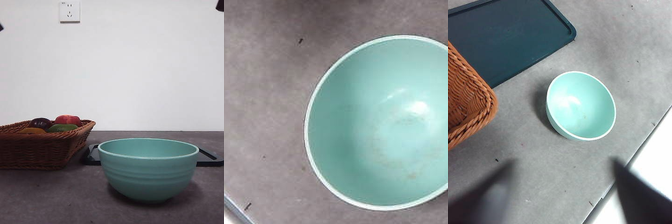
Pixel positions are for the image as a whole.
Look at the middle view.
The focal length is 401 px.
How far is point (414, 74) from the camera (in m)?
0.291
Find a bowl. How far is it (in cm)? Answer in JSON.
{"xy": [394, 120], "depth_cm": 31.5}
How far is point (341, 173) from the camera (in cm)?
30.2
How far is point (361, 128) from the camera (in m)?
0.318
